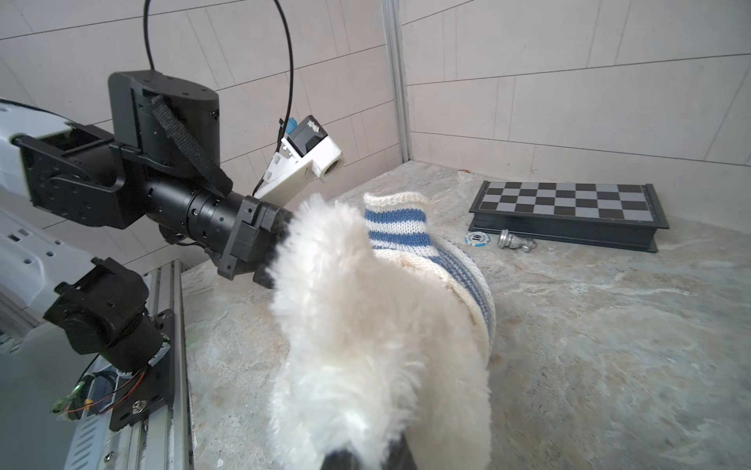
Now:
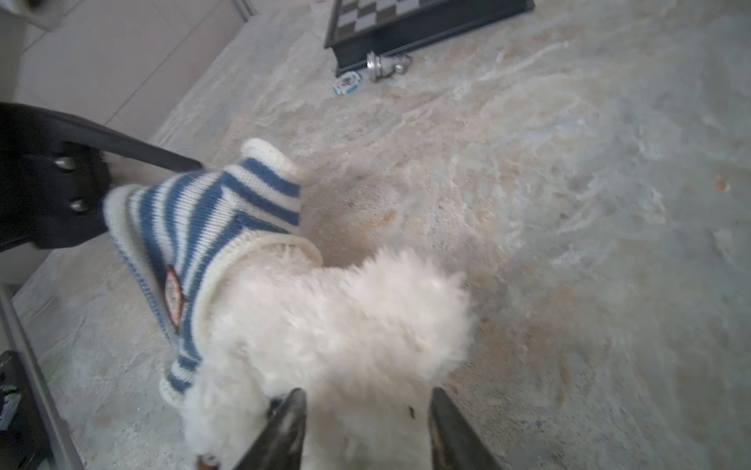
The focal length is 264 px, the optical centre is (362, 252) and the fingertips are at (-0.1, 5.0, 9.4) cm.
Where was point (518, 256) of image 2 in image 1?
[615, 456]
